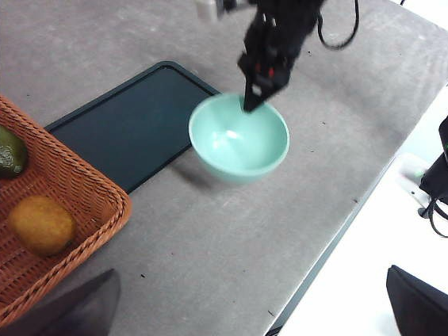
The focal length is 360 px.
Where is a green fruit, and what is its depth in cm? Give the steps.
Location: (9, 151)
Opposite edges: (11, 131), (11, 177)
Apparent size = 177 - 131 = 46 px
Physical size: about 5.6 cm
Depth = focal length * physical size / apparent size = 360 * 5.6 / 46 = 43.8 cm
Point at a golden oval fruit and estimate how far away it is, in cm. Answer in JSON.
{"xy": [41, 225], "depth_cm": 38.4}
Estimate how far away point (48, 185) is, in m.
0.464
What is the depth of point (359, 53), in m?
0.763
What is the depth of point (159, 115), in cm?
56.9
